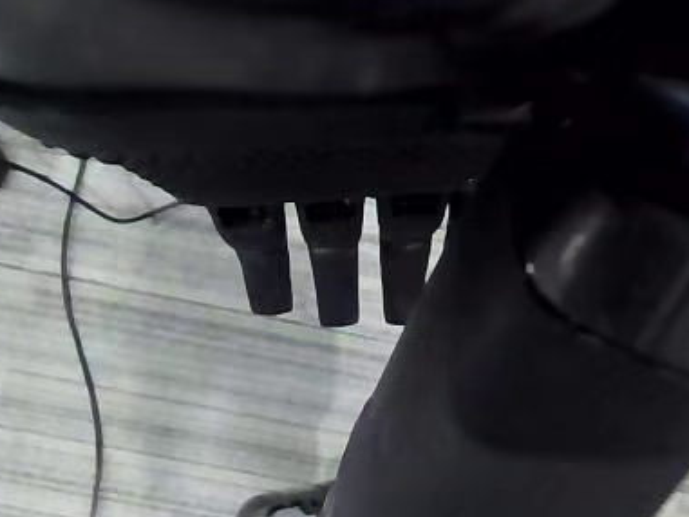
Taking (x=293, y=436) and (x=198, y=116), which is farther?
(x=293, y=436)

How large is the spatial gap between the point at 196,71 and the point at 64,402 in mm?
672

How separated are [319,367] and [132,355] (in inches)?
8.53

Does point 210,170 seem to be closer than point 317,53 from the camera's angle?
No

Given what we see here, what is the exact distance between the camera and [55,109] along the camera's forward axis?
0.059m

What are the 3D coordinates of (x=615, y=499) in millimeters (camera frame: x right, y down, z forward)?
(30, 26, 55)

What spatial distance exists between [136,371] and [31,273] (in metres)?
0.172

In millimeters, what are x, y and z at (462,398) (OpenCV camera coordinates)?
(13, 15, 57)

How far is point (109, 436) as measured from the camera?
0.614 meters

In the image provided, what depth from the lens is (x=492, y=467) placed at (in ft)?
0.188

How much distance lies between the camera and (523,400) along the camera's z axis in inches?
2.05

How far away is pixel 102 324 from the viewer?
65.3 centimetres

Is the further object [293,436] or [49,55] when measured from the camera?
[293,436]

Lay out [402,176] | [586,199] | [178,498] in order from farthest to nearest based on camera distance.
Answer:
[178,498]
[402,176]
[586,199]

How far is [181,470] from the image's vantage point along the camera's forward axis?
1.973 feet

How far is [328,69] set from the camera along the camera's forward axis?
0.183ft

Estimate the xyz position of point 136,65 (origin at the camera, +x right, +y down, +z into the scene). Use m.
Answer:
(-0.019, -0.017, 0.054)

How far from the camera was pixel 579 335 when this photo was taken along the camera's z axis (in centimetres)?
4.7

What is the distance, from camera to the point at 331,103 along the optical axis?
0.060 m

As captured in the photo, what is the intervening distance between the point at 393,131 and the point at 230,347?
60.9cm

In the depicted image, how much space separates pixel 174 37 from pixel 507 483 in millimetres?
55

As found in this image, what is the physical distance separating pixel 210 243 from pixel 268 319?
118mm

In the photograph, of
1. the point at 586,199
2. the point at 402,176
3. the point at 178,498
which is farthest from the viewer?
the point at 178,498
